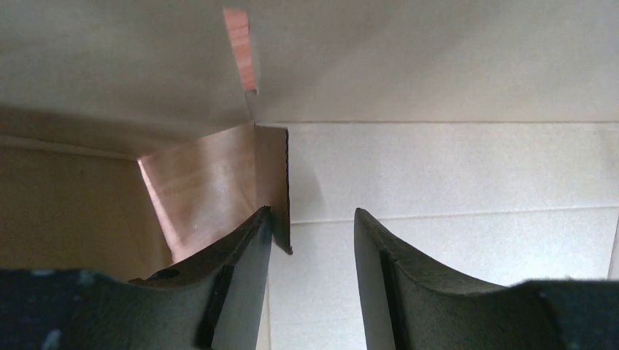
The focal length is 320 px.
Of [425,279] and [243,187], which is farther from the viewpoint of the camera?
[243,187]

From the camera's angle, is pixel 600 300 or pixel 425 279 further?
pixel 425 279

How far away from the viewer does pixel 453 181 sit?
20.0 cm

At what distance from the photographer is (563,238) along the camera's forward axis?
224 mm

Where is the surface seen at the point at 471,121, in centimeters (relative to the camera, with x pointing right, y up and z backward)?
(9.5, 3.4, -19.0)

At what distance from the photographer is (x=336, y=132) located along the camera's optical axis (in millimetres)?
182

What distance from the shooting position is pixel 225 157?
0.17 m

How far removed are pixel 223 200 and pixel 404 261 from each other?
120 millimetres

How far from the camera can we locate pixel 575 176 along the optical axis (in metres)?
0.21

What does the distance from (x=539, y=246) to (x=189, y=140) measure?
241mm

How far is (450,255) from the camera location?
210 mm

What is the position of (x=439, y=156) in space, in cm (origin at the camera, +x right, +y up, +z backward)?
(7.7, 1.3, -19.5)

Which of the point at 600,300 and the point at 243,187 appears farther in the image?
the point at 243,187

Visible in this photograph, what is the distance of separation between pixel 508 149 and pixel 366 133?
97mm

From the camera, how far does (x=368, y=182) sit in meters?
0.19

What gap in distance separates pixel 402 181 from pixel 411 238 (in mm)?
38

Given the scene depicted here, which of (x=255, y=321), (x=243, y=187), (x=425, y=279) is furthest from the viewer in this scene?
(x=243, y=187)

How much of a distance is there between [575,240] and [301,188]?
0.673 ft

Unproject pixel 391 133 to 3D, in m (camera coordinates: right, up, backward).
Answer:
(0.045, 0.027, -0.188)

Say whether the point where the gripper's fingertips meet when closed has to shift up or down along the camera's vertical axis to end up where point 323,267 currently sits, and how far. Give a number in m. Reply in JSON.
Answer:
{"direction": "down", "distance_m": 0.038}

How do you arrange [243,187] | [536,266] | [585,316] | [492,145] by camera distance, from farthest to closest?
[536,266] → [492,145] → [243,187] → [585,316]

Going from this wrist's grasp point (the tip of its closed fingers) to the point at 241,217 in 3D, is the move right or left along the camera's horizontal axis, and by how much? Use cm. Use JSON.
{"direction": "left", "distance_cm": 4.1}

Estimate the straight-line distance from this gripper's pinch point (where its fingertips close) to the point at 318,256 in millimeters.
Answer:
54

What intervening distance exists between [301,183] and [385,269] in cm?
10.7

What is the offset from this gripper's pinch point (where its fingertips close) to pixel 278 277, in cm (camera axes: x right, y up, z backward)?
(-2.1, -4.3, -4.3)

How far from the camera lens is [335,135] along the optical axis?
7.18 inches

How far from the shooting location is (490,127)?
0.20 meters
